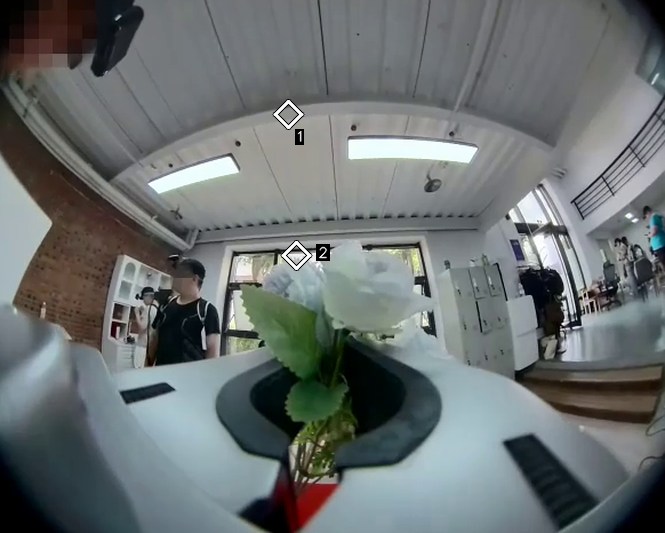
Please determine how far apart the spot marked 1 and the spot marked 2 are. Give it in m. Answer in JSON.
{"answer_m": 2.35}
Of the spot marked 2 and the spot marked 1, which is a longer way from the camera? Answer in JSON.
{"answer": "spot marked 2"}
